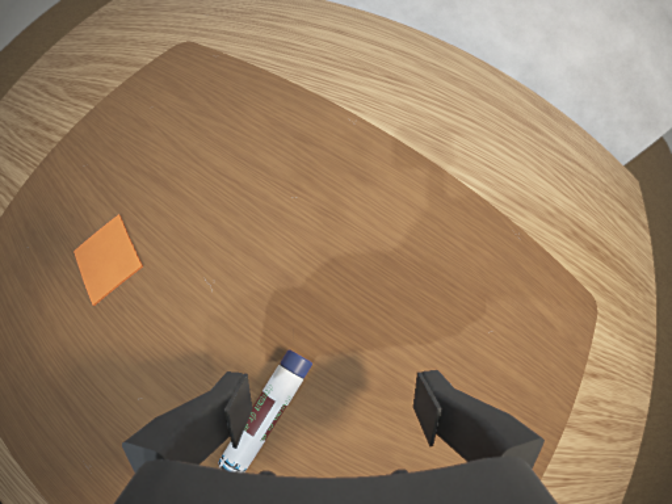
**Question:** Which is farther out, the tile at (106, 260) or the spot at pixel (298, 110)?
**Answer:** the spot at pixel (298, 110)

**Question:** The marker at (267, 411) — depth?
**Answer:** 0.143 m

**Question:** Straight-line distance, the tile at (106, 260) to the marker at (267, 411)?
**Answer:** 0.152 m

